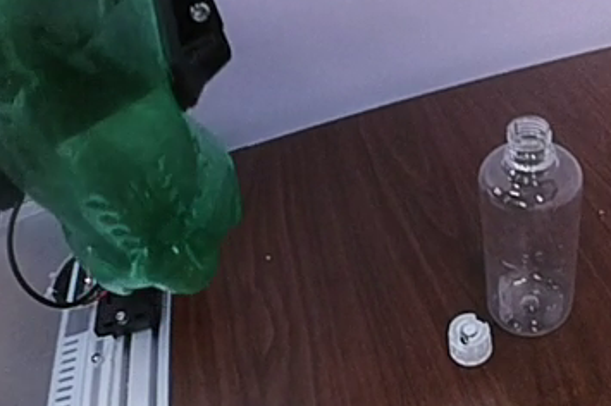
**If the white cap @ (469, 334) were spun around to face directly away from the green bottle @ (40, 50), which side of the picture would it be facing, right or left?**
Right.

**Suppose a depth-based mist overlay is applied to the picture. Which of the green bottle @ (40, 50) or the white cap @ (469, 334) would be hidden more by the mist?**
The white cap.

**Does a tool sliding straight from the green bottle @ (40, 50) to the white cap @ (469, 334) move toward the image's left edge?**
No.

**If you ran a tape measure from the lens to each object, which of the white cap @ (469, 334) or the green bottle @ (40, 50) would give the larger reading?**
The white cap.

